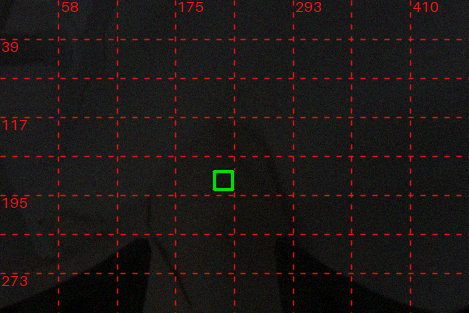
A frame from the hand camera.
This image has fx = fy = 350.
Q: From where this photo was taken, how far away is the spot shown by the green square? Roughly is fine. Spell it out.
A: Twenty centimetres.
